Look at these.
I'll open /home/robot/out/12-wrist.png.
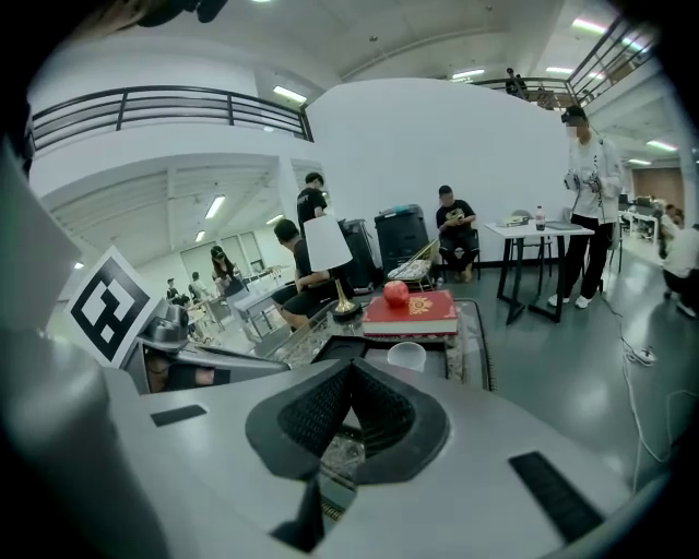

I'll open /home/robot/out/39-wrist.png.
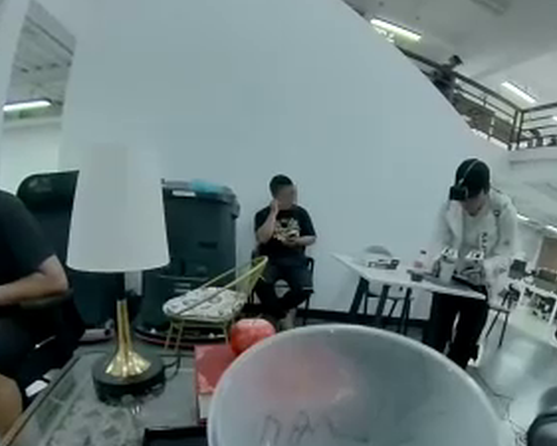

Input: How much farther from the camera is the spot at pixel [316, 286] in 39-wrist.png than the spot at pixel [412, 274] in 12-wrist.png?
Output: 1.40 metres
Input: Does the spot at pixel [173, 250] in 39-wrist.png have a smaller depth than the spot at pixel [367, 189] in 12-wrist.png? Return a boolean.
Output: True
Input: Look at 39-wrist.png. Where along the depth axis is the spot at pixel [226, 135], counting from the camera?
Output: 2.61 metres
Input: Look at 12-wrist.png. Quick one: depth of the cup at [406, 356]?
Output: 0.29 metres
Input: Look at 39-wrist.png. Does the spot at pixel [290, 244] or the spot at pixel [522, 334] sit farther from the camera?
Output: The spot at pixel [522, 334]
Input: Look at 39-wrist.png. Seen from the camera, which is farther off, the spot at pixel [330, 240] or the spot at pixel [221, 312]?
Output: The spot at pixel [330, 240]
